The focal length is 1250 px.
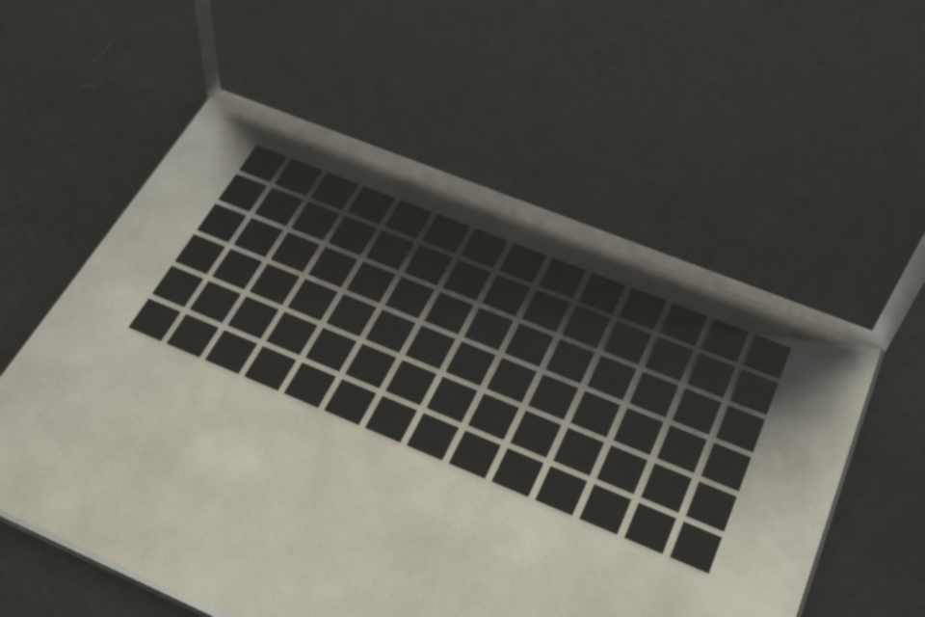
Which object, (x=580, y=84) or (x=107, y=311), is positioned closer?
(x=580, y=84)

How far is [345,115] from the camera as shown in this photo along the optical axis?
577mm

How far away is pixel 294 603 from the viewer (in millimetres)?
476

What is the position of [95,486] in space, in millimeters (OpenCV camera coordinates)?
(-147, 71, 500)

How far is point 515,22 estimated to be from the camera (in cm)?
49.5

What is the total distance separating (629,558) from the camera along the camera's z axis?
48.7 cm

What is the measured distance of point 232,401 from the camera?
0.521 m

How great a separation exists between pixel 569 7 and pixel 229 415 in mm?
214

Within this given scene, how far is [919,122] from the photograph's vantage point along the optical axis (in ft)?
1.475

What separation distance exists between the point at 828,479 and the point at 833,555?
3.0 cm

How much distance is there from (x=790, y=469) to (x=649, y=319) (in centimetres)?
8.7

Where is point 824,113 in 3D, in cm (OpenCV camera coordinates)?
(13.4, -7.2, 46.4)

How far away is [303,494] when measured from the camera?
0.500 metres

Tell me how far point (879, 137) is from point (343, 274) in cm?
23.2

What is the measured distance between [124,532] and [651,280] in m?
0.248

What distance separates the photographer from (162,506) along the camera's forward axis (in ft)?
1.627

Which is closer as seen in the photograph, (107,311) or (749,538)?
(749,538)

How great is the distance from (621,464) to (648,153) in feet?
0.419

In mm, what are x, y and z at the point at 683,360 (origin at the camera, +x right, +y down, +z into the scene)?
(94, 22, 534)

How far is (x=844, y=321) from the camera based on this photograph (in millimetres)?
538
